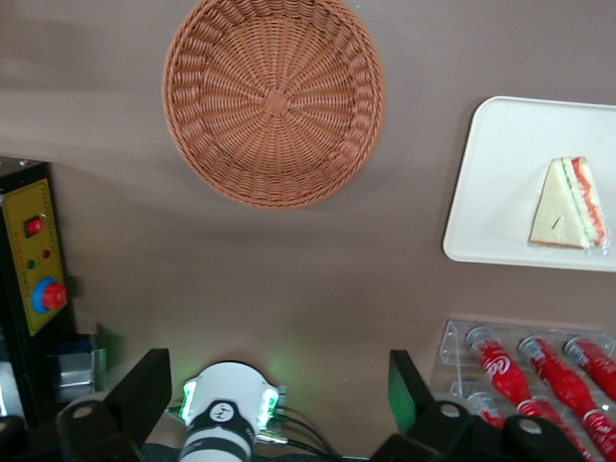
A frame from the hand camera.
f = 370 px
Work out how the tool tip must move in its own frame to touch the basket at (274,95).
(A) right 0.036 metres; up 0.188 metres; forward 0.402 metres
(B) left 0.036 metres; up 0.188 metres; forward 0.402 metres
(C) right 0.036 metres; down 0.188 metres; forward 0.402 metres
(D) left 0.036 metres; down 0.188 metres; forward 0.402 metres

B

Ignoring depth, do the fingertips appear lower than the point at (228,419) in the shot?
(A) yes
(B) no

B

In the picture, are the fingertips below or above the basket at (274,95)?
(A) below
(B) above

A

